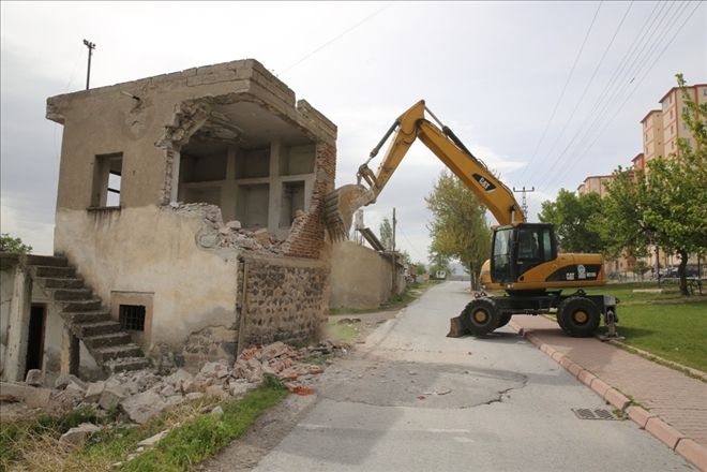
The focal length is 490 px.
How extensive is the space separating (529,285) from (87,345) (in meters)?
10.6

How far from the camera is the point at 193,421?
212 inches

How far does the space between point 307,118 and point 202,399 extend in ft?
21.1

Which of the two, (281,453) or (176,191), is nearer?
(281,453)

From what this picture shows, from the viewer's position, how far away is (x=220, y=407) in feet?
19.8

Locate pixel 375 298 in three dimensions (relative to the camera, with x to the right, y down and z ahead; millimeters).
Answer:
(1116, 3184, 25016)

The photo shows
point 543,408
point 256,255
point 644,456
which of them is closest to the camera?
point 644,456

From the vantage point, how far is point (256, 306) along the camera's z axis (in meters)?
9.30

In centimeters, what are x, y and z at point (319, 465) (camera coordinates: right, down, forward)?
(-32, 214, 460)

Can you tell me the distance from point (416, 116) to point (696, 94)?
61.3 m

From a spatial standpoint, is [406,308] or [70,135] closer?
[70,135]

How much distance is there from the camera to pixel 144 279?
9523 millimetres

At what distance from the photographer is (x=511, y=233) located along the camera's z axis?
13320mm

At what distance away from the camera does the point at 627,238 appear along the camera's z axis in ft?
88.3

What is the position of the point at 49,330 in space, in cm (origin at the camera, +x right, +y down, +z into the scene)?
(-610, 190, 988)

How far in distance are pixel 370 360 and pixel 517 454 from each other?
5265 millimetres

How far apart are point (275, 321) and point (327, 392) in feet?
9.69

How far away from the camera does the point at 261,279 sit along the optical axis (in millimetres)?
9445

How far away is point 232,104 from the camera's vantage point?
376 inches

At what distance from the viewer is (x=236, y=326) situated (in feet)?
28.7

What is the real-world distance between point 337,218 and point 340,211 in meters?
0.16

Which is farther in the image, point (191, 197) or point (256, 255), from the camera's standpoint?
point (191, 197)

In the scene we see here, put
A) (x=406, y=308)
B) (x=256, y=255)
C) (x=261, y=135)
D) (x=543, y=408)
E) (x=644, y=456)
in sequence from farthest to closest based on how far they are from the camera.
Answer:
(x=406, y=308)
(x=261, y=135)
(x=256, y=255)
(x=543, y=408)
(x=644, y=456)
